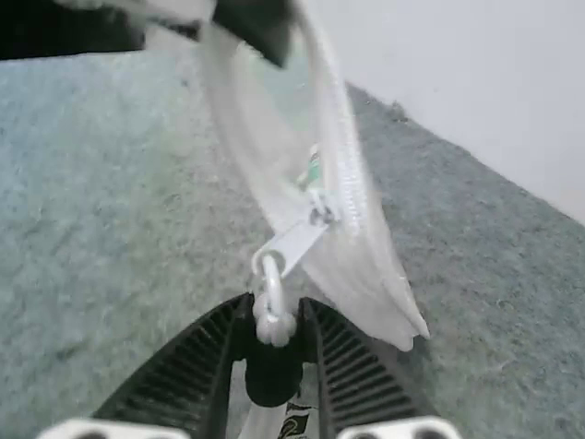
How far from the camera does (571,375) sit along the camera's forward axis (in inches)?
9.91

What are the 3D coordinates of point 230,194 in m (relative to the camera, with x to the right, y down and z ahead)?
(-0.050, -0.020, 0.333)

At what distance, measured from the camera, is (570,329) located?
0.277m

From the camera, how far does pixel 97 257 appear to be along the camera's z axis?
0.277 m

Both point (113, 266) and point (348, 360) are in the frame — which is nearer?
point (348, 360)

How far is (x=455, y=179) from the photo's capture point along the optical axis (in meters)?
0.386

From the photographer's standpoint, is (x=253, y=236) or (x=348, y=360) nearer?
(x=348, y=360)

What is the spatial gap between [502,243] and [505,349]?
0.101 m

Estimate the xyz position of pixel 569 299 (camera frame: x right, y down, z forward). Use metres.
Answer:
(0.201, 0.058, 0.297)

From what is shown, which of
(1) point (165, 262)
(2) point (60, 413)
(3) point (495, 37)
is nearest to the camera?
(2) point (60, 413)

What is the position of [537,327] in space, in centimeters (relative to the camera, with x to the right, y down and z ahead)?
(16.3, 7.2, 27.4)

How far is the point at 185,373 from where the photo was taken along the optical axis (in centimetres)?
9.4

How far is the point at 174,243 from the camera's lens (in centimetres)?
29.1

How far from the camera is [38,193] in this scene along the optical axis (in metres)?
0.316

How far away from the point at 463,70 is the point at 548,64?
9.1 centimetres

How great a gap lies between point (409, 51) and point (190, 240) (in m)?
0.370

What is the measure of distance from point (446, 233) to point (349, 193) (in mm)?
215

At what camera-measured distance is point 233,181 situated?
34.5cm

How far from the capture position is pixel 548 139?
0.403m

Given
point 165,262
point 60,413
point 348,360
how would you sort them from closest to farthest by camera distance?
point 348,360
point 60,413
point 165,262

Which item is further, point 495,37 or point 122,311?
point 495,37

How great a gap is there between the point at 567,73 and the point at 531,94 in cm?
3.7

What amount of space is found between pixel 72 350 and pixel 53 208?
4.86 inches
